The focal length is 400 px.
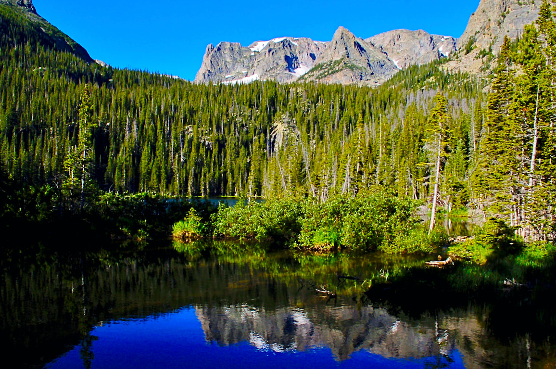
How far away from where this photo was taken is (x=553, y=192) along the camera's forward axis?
2325cm

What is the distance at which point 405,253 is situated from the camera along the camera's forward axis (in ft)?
95.2

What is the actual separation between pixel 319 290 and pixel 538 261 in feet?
37.9

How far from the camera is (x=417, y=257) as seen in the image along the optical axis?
90.8 ft

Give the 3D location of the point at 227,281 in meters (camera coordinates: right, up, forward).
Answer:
(-2.85, -5.44, 22.59)

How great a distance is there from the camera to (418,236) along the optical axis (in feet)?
95.9

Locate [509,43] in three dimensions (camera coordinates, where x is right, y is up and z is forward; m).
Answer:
(18.79, 11.46, 32.66)

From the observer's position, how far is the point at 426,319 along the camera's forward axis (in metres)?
15.6

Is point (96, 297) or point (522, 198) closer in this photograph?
point (96, 297)

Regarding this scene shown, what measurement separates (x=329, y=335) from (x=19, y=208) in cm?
3160

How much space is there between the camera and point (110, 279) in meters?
22.7

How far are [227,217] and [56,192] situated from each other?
1572cm

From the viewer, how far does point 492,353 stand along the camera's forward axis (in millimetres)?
12512

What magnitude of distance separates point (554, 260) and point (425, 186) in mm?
58559

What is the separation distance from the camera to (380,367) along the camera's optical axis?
12.0 meters

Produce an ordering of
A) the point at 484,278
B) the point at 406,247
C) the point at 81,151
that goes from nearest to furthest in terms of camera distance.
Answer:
the point at 484,278 < the point at 406,247 < the point at 81,151

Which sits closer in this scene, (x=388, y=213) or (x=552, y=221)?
(x=552, y=221)

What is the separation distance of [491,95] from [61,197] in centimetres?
3905

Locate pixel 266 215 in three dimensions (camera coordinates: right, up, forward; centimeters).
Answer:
(-101, -268, 3447)

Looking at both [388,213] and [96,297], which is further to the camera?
[388,213]

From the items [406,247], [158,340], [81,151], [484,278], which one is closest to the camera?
[158,340]

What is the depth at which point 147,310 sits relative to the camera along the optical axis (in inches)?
685

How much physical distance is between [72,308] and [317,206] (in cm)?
2003
